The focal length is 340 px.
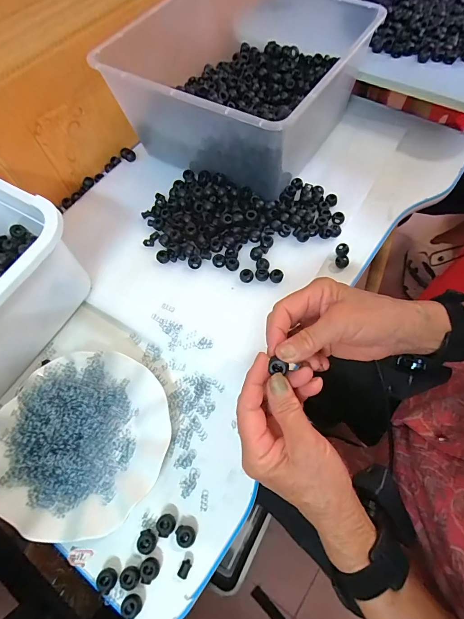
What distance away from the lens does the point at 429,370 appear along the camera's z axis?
31.9cm

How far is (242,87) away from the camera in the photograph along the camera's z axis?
56.5 cm

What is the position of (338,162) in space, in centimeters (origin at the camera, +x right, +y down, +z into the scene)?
(17.5, -23.8, 56.3)

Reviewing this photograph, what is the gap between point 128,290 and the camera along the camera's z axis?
1.508 ft

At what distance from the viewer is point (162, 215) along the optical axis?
1.665 ft

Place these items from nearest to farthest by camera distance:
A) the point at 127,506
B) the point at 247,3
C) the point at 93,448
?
1. the point at 127,506
2. the point at 93,448
3. the point at 247,3

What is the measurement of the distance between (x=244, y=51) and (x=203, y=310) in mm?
477

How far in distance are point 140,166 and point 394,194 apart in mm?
408

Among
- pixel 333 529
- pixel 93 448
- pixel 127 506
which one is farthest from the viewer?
pixel 93 448

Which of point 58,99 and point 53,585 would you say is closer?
point 53,585

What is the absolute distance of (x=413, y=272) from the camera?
115.1 cm

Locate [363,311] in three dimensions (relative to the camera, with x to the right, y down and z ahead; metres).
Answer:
(0.108, 0.002, 0.277)

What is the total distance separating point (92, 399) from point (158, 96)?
36.9cm

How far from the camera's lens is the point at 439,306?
299 mm

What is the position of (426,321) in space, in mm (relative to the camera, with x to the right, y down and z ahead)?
(167, 11, 284)

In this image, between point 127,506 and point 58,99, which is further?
point 58,99

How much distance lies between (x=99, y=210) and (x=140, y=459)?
0.375 meters

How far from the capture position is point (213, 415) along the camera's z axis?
0.377 meters

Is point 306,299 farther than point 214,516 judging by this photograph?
No

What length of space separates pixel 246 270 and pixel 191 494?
26.7cm

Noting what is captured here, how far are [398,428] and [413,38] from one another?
2.060 ft

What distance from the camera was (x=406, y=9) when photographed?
621mm

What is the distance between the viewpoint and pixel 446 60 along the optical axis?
55.3 cm
